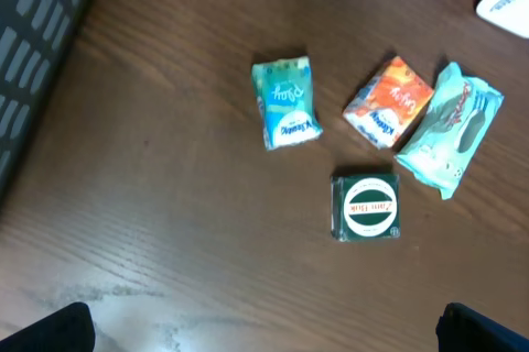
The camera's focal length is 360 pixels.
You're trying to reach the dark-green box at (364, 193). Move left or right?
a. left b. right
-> b
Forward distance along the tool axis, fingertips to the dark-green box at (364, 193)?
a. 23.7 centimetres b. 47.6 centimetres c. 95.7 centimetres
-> a
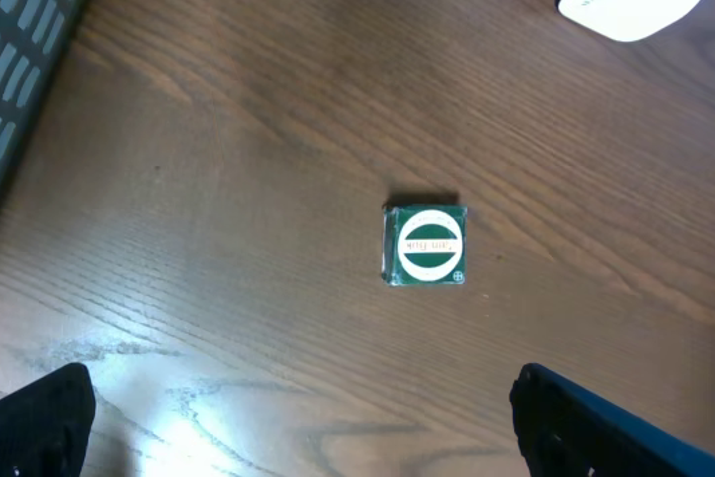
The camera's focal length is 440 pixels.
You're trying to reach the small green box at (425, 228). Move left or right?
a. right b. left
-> a
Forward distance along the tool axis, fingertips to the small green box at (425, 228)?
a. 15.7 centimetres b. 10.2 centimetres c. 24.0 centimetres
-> c
